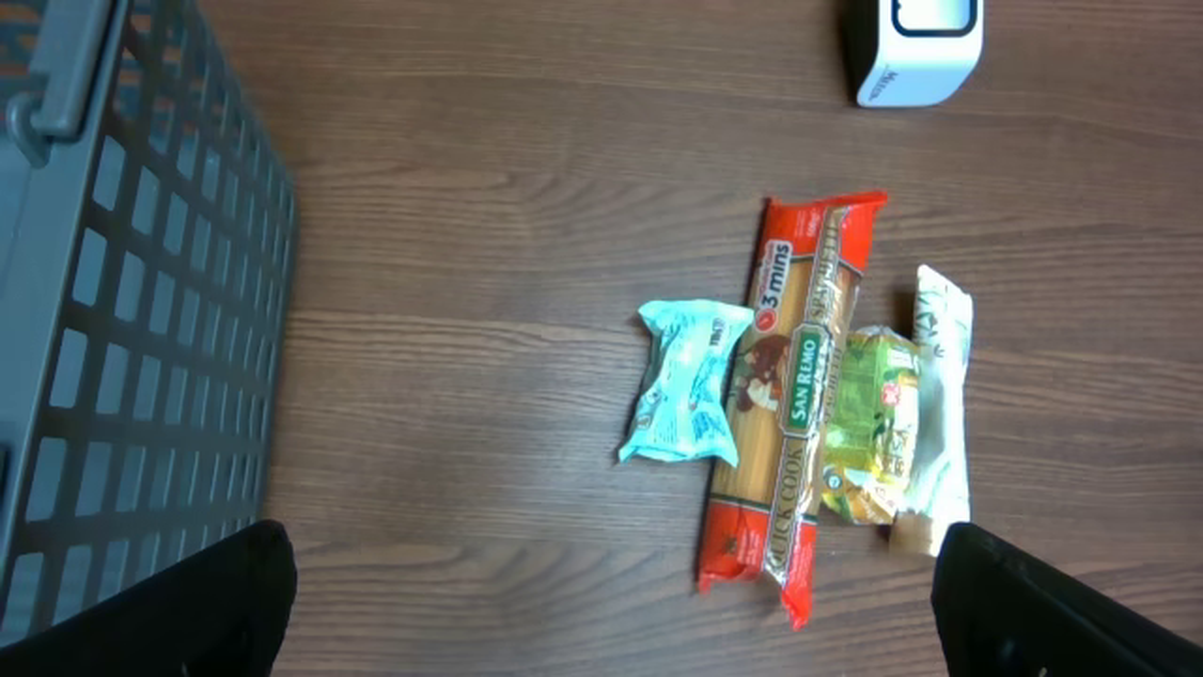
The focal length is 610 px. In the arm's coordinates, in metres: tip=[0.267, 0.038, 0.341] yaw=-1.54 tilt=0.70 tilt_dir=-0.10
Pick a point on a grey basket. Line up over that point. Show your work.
Grey basket: at (147, 232)
Spot straight below the gripper: (548, 504)
Gap right in the image ≈ -0.166 m
Gap up in the image ≈ 0.106 m
Image right, in the arm's axes = (cos(yaw), sin(yaw)) = (cos(-1.54), sin(-1.54)) = (0.031, -1.000)
Image up, in the arm's axes = (-sin(yaw), cos(yaw)) = (1.000, 0.031)
Move = gap right × image right + gap up × image up = -0.166 × (0.031, -1.000) + 0.106 × (1.000, 0.031) = (0.101, 0.169) m
Target = tip + move = (0.267, 0.038) + (0.101, 0.169) = (0.368, 0.207) m
Length of the move = √(0.101² + 0.169²) = 0.197 m
Lined up before moving (within 0.02 m)? 0.197 ≥ 0.02, so no
